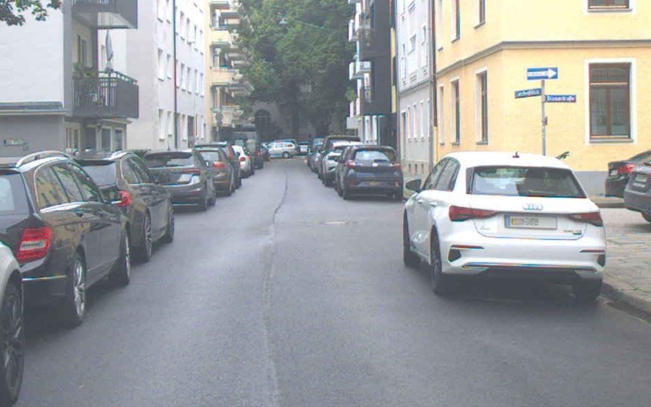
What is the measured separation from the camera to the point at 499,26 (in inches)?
1185

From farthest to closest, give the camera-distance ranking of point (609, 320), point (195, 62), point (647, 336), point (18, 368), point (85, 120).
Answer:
point (195, 62), point (85, 120), point (609, 320), point (647, 336), point (18, 368)

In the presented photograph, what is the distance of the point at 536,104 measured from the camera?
2960 centimetres

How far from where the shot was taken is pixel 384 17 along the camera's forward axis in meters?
58.9

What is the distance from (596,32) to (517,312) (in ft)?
66.9

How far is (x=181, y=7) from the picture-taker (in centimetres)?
6358

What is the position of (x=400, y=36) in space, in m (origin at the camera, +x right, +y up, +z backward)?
(3.71, 7.81, -54.48)

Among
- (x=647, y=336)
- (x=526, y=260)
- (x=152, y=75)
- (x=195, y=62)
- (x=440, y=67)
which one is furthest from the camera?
(x=195, y=62)

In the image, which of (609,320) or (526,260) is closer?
(609,320)

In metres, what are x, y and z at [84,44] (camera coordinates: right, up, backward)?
(-7.75, 4.86, -35.56)

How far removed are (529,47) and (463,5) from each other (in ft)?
21.5

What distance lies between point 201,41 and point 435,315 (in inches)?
2649

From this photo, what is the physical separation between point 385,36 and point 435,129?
17620 millimetres

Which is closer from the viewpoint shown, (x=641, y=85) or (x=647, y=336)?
(x=647, y=336)

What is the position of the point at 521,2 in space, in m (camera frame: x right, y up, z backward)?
(5.21, 5.08, -29.46)

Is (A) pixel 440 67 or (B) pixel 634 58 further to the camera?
(A) pixel 440 67

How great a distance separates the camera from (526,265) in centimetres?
1109

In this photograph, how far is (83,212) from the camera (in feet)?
29.5

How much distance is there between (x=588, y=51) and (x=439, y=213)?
19.1 metres

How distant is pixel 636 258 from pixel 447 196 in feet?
10.8

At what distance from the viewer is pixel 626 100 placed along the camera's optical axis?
97.7 ft

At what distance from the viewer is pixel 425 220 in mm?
12762

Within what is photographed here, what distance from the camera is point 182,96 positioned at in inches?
2501
